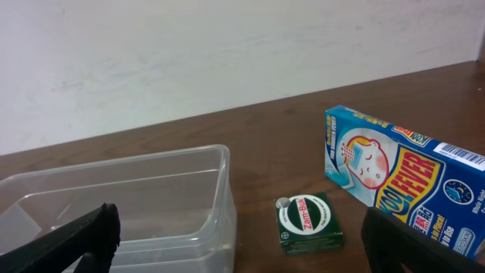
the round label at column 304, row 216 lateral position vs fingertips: 2.7 in right.
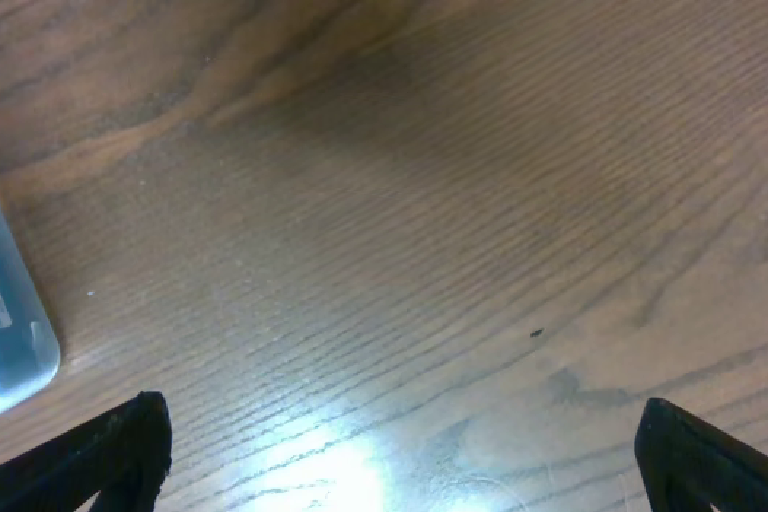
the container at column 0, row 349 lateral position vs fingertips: 6.3 in left.
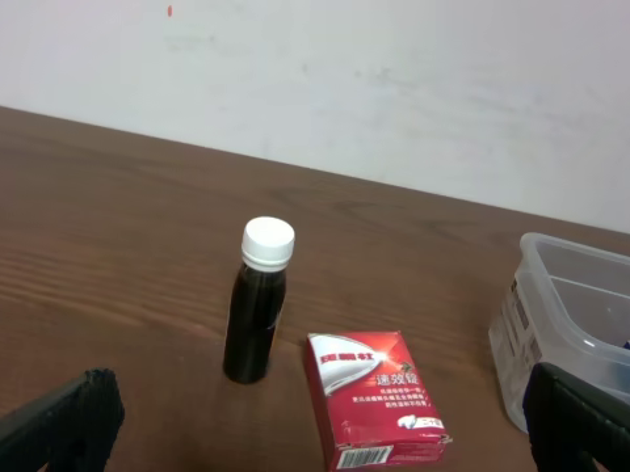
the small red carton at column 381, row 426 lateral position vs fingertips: 1.6 in right.
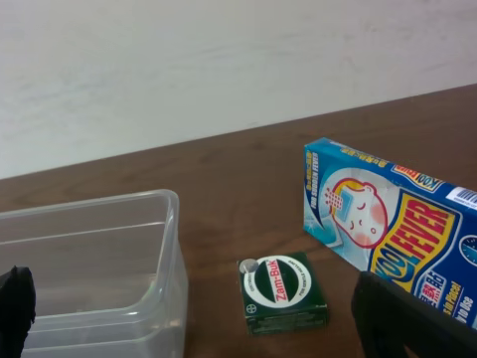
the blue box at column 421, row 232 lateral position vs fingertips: 6.3 in right.
